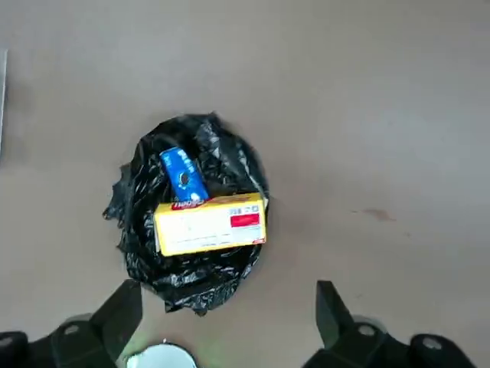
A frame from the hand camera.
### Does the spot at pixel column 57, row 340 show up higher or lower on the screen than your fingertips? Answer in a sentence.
In the image, the spot at pixel column 57, row 340 appears lower than the fingertips.

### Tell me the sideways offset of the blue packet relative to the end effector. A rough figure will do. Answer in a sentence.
Relative to the jaws, the side-to-side position of the blue packet is 111 mm left.

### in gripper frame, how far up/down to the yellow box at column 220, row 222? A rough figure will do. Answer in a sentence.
In gripper coordinates, the vertical correction needed to align with the yellow box at column 220, row 222 is 63 mm down.

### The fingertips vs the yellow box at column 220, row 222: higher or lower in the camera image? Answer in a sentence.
The fingertips are lower in the camera image.

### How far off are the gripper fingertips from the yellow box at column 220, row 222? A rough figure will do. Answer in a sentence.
The distance separating the yellow box from the fingertips is 399 mm.

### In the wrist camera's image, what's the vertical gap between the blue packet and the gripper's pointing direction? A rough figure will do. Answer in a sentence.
The tool-frame vertical offset from the gripper line to the blue packet comes out to 14 mm up.

